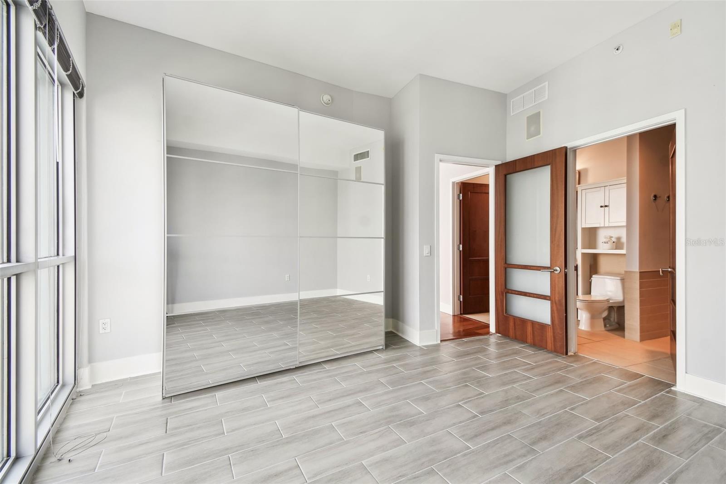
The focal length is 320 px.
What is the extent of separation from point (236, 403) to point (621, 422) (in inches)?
110

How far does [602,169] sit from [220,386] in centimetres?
629

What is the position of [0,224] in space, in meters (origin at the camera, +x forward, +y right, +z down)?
(1.53, -1.75, -0.08)

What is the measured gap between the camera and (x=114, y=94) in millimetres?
2885

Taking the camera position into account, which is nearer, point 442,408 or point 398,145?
point 442,408

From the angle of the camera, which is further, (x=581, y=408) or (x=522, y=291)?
(x=522, y=291)

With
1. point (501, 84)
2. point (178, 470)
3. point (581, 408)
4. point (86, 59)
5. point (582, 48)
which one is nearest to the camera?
point (178, 470)

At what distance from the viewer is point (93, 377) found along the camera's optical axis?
2.80 metres

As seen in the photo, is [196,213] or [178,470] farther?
[196,213]

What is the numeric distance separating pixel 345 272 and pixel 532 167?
259cm

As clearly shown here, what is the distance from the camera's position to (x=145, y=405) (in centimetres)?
245

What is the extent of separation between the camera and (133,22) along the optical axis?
2941mm

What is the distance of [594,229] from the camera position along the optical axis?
539cm

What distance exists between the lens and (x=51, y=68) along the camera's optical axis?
221 centimetres

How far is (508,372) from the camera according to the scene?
3.04 m

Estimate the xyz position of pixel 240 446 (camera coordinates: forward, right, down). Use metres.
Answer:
(1.94, -0.75, 1.26)

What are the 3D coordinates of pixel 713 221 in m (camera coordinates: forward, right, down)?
(2.48, 2.75, -0.16)

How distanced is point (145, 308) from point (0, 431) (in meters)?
1.52

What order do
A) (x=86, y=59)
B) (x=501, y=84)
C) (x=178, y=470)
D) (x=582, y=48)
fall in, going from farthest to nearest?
1. (x=501, y=84)
2. (x=582, y=48)
3. (x=86, y=59)
4. (x=178, y=470)

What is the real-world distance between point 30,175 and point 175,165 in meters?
1.00

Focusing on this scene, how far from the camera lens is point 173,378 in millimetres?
2611

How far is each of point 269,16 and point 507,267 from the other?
12.8 feet

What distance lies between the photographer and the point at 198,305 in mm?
2725
